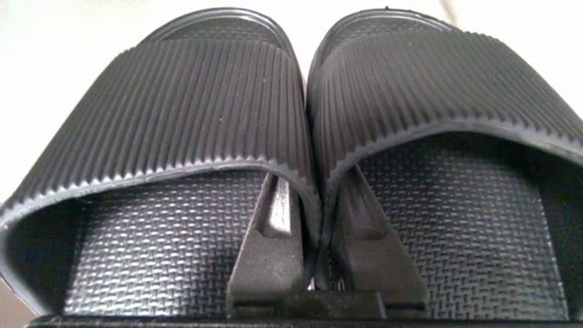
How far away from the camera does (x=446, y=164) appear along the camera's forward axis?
0.519 feet

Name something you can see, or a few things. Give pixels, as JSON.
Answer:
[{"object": "slippers", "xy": [209, 100]}]

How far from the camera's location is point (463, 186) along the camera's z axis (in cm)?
15.4

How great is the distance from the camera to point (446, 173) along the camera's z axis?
0.156m

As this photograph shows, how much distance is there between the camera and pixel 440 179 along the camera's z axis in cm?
15.4
